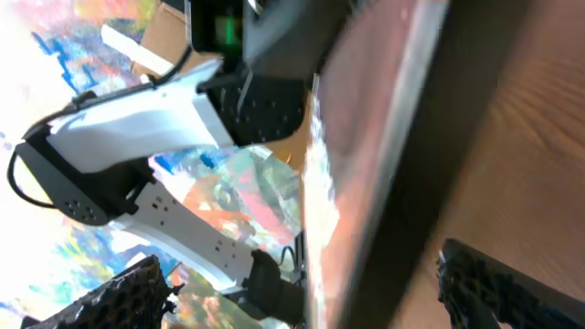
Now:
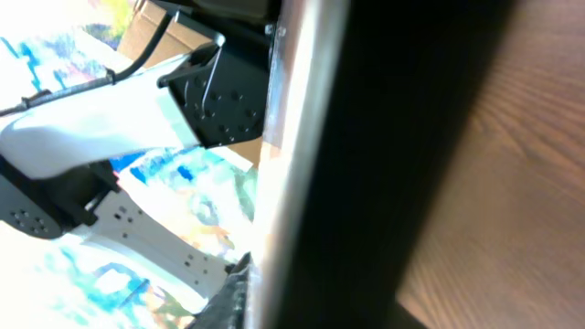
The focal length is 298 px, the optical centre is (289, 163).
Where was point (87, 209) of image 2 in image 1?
[127, 199]
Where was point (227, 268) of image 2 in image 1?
[253, 253]
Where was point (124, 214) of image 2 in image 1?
[160, 203]
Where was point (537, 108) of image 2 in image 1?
[561, 99]
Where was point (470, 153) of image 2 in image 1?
[490, 144]
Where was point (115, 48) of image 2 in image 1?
[139, 42]
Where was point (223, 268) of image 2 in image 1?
[250, 253]
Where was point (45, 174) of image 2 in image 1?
[94, 169]
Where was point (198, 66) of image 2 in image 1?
[233, 75]
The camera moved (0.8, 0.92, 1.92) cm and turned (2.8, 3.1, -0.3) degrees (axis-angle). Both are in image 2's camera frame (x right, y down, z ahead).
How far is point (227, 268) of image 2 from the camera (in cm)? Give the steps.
Same point in image 1: (253, 253)
Lens distortion: small
Without the rotation = (253, 253) rotated by (-2.8, -3.1, 0.3) degrees = (235, 270)
Shift in x = 235 − 227 = 8 px, too small to triangulate
Depth by eye ≈ 43.4 cm
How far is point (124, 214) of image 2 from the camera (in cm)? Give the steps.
Same point in image 1: (160, 203)
Lens distortion: small
Without the rotation = (160, 203) rotated by (-2.8, -3.1, 0.3) degrees = (139, 218)
Shift in x = 139 − 124 = 15 px
Pixels from centre = 139 − 289 = -150 px
Depth = (focal length × move right − pixels from centre × move ahead) ÷ shift = (298 × 0.8 − (-150) × 1.92) ÷ 15 = (238.4 − (-288)) ÷ 15 = 526.4 ÷ 15 = 35.1 cm
